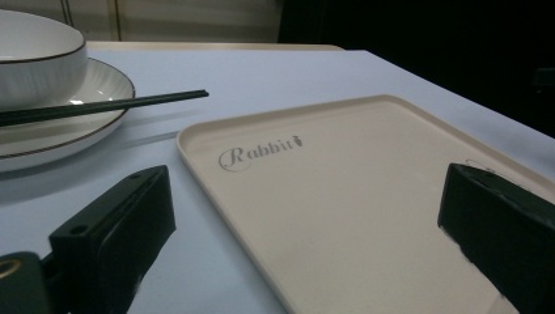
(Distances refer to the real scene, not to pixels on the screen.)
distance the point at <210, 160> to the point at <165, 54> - 0.257 m
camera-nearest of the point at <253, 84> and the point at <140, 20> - the point at <253, 84>
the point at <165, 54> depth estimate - 0.424 m
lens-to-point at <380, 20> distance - 1.027 m
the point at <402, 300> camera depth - 0.184 m
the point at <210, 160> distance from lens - 0.251 m
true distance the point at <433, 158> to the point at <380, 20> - 0.865 m
